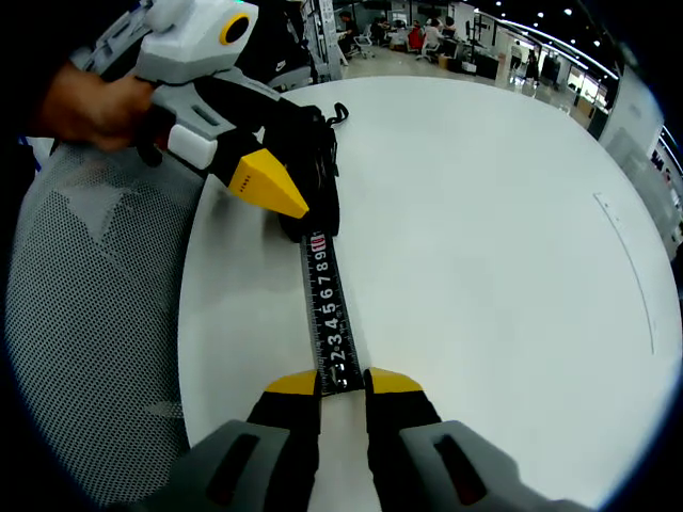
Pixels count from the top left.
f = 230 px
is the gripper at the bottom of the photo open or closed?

it's nearly closed, with its yellow tips on either side of the end of a black strip.

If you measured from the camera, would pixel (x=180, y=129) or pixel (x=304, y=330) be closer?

Pixel (x=180, y=129)

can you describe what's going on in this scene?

a black tape measure is stretched out over a white table, with its end between the yellow tips of the gripper at the bottom. a second grey and black device with a yellow tip is by the tape's body, and a person's hand is at the upper left. behind the table there's an office with people and chairs.

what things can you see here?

tape measure, white table, gripper fingers, a second gripper-like device, a hand, mesh chair, office chairs, people

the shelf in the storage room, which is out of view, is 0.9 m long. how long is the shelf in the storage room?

the shelf in the storage room is 0.9 m long.

